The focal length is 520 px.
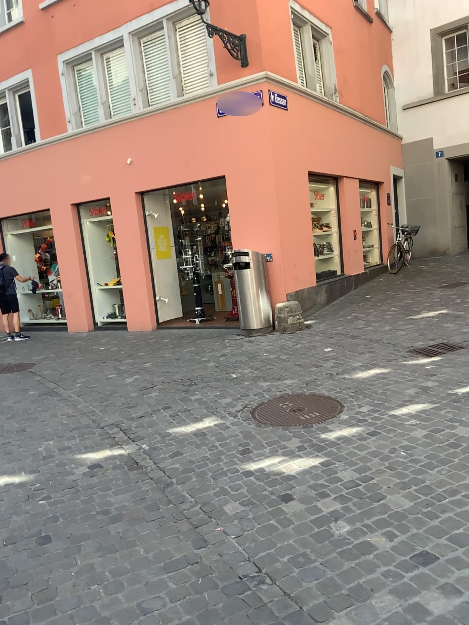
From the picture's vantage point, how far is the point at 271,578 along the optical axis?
7.09ft

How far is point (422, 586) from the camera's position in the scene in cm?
200

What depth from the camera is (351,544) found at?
2314 mm

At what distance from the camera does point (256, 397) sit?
185 inches

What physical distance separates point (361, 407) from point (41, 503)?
2.36 metres

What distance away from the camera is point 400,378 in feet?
15.0

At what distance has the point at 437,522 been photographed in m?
2.37

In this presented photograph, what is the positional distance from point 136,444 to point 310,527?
1.78 m

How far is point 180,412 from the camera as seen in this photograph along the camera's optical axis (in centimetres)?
455

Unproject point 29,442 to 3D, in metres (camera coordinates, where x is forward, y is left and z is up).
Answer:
(4.18, 1.65, -1.05)

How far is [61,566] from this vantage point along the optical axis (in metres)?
2.38

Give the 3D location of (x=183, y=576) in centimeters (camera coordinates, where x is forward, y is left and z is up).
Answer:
(223, 22, -114)

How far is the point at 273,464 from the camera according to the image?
10.8 feet

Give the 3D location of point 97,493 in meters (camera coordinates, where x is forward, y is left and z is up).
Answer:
(3.12, 0.83, -1.09)

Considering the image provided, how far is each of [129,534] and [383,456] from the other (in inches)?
60.2

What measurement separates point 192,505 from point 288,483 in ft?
1.82
